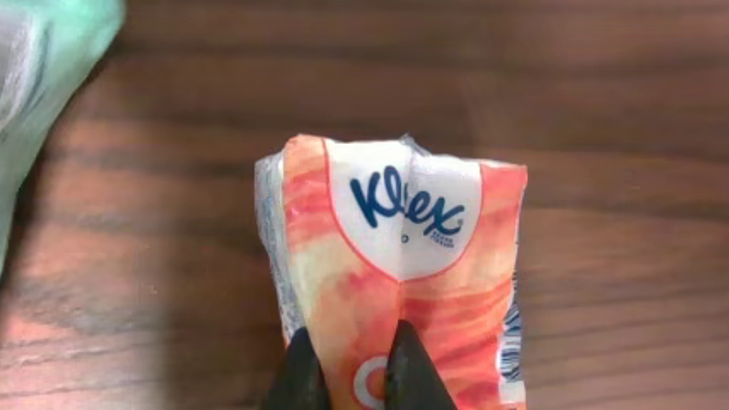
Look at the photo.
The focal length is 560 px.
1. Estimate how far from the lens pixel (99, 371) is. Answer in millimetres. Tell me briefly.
Roughly 117 mm.
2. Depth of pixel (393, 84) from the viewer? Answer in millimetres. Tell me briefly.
About 130 mm from the camera.
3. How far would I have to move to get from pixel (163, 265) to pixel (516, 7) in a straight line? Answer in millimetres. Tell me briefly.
Straight line: 104 mm.
